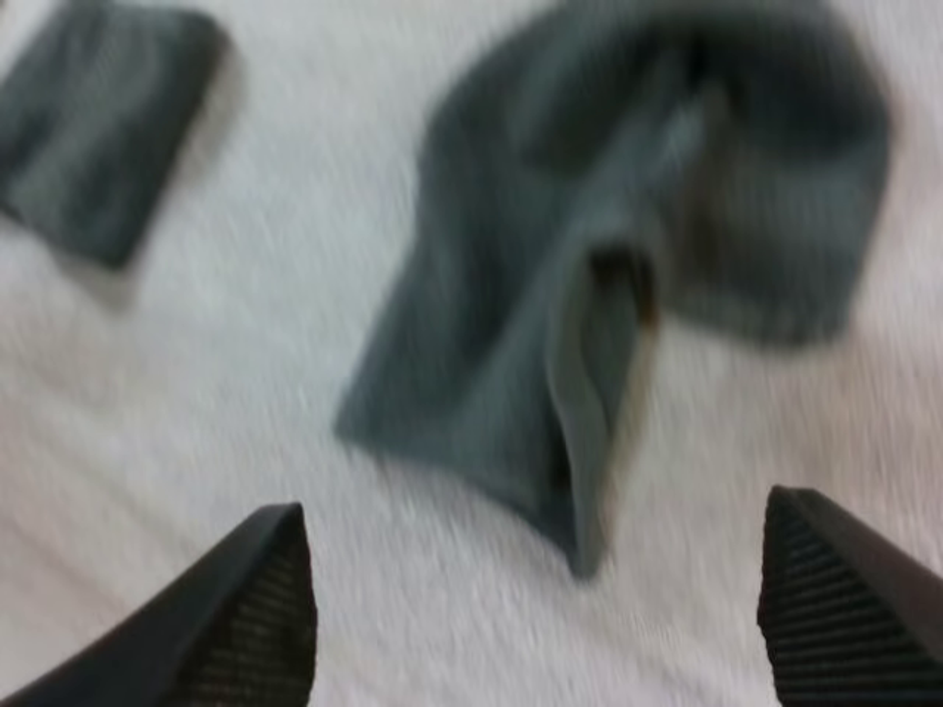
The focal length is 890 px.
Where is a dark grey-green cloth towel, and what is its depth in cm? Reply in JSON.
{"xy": [679, 155], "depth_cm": 37.2}
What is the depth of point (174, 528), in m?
0.45
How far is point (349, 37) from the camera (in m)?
0.46
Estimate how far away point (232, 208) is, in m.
0.47
